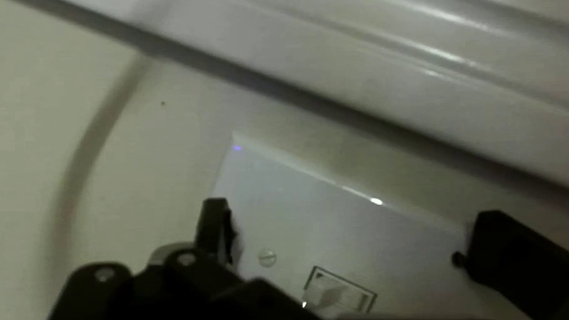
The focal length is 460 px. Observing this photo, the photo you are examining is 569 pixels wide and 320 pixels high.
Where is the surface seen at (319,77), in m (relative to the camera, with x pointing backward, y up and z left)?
(-0.160, 0.028, -0.012)

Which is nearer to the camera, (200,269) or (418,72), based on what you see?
(200,269)

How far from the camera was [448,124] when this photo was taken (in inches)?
5.94

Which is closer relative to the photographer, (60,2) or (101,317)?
(101,317)

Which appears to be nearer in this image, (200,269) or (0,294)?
(200,269)

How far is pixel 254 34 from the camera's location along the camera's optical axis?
16.5 centimetres

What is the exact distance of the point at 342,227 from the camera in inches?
6.72

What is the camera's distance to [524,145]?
146 mm

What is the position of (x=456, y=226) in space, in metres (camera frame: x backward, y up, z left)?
(-0.163, -0.023, -0.060)

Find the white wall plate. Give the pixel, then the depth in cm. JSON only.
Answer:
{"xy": [327, 214], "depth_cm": 17.2}

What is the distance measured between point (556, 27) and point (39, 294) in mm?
227

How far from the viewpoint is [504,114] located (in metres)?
0.147

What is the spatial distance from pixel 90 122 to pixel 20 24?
5.7cm

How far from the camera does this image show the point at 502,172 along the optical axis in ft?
0.524

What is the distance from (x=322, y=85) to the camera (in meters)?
0.159

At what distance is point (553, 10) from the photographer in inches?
5.74

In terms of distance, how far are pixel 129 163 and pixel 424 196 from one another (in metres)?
0.119

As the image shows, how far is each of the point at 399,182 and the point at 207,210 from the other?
70mm
